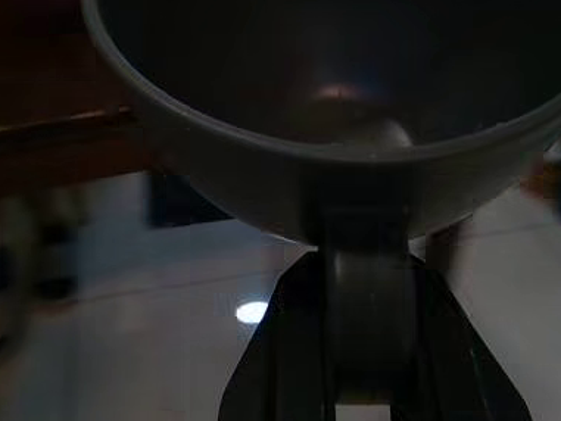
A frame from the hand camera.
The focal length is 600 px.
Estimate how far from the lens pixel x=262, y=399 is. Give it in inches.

about 3.0 inches

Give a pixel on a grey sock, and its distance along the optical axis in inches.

I can't see the grey sock here.

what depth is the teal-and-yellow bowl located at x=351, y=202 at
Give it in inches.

There isn't a teal-and-yellow bowl in this view.

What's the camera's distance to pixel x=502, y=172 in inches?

about 3.5 inches

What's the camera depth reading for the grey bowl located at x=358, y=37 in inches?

about 6.1 inches

